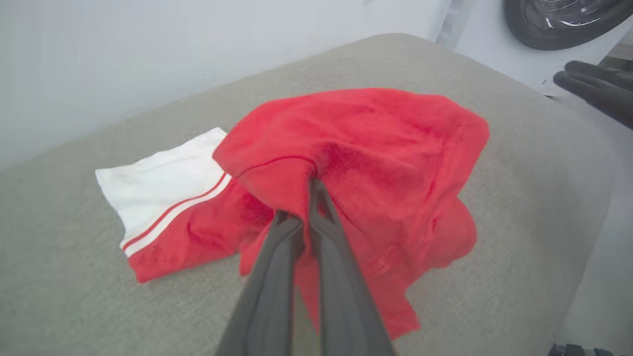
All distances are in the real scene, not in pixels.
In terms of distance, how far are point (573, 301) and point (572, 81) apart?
20.7cm

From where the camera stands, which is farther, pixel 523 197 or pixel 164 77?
pixel 164 77

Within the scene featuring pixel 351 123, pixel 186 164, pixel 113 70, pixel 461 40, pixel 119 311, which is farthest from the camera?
pixel 461 40

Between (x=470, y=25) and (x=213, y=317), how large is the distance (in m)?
1.258

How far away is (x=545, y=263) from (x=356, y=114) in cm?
26.1

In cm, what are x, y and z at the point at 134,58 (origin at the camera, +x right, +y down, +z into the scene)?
(-32.1, -19.9, 41.7)

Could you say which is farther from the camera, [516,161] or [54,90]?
[54,90]

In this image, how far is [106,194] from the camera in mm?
236

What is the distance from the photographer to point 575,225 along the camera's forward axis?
0.263 m

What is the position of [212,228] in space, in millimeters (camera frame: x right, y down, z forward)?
(-81, 47, 189)

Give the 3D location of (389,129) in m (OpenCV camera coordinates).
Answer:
(0.043, -0.023, 0.137)

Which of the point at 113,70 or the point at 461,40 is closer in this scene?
the point at 113,70

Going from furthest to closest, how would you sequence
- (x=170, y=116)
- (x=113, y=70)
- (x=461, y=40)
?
(x=461, y=40), (x=113, y=70), (x=170, y=116)

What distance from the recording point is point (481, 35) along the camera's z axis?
0.938 m

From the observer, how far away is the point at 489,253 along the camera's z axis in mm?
228

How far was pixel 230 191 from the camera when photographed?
22.9cm

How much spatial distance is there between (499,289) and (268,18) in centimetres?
60.8

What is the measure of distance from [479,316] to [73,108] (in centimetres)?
64.4

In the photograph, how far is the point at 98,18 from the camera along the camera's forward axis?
1.167 feet

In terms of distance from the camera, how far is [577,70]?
0.627 ft

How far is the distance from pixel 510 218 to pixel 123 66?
24.48 inches

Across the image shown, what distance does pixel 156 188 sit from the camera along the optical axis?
24.1 cm

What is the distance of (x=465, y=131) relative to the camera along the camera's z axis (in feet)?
0.427
